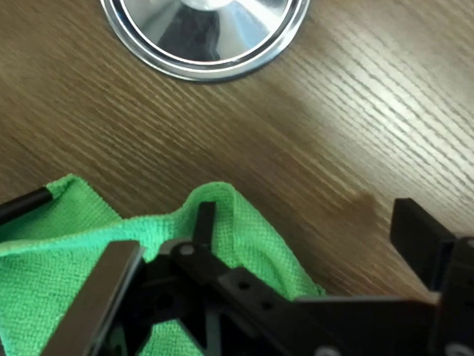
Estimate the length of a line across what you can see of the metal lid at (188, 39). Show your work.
True size ≈ 8.6 cm
Edge pixels: (120, 39), (292, 39)
Size in pixels = 292 - 120 = 172 px
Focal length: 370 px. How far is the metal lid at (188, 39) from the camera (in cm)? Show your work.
Distance from the camera = focal length × true size / size in pixels = 370 × 8.6 / 172 = 18.5 cm
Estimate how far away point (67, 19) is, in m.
0.185
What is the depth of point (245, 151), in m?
0.191
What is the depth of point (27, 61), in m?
0.186
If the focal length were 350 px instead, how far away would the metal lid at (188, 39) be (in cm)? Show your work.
Distance from the camera = focal length × true size / size in pixels = 350 × 8.6 / 172 = 17.5 cm
